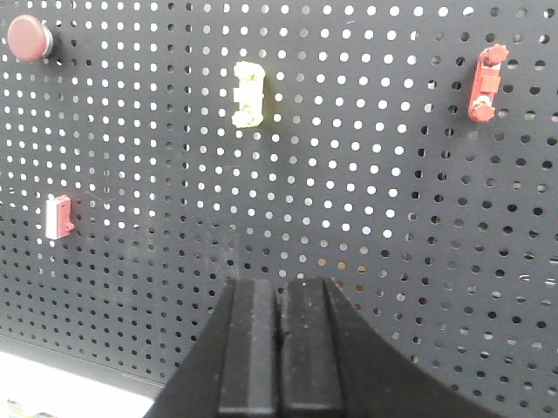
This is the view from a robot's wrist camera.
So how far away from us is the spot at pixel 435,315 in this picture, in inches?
13

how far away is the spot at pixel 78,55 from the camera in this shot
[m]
0.39

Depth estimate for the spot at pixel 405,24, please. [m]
0.30

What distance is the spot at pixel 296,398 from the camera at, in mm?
69

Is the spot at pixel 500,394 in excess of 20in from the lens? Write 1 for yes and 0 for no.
0

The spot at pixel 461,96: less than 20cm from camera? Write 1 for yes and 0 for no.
0

